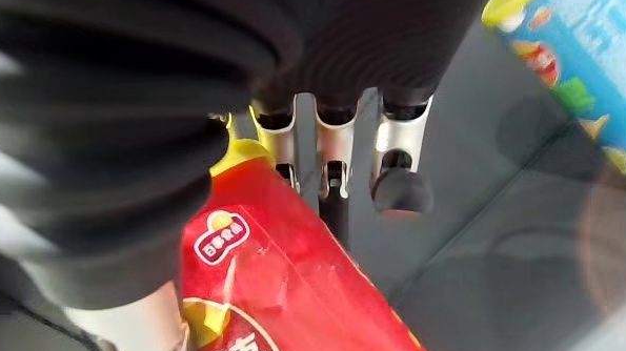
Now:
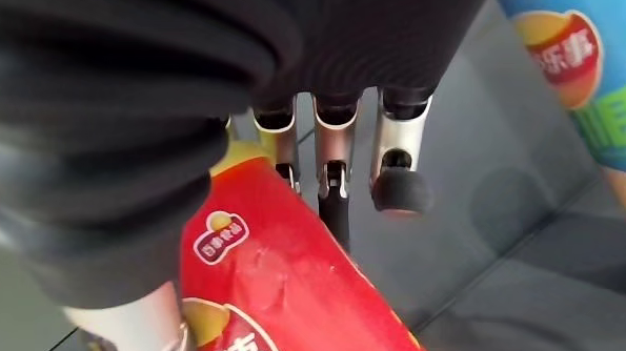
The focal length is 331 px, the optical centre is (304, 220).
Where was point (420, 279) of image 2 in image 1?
[470, 182]
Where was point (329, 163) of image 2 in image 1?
on the gripper
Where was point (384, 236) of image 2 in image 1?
[438, 155]
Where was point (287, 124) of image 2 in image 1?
on the gripper
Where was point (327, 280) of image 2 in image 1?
moved
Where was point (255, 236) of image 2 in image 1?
moved
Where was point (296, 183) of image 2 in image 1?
on the gripper
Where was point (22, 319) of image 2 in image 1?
hidden
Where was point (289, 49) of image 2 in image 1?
on the gripper
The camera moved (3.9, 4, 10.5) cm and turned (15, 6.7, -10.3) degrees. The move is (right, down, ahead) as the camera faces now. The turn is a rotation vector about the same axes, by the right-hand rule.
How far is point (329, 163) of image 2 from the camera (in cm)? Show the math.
In image 1: it moves with the camera, so can't triangulate
Estimated depth ≈ 15.5 cm
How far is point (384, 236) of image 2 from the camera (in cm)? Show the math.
In image 1: (438, 155)
Lens distortion: small
With the camera's turn undone = (438, 155) rotated by (-15, -6.7, 10.3) degrees = (395, 263)
Parallax in y = 263 - 236 = 27 px
Pixels from centre = 263 - 220 = 43 px
Depth = (focal length × move down - pixels from centre × move ahead) / parallax = (331 × 4 - 43 × 10.5) / 27 = (1324 - 451.5) / 27 = 872.5 / 27 = 32.3 cm
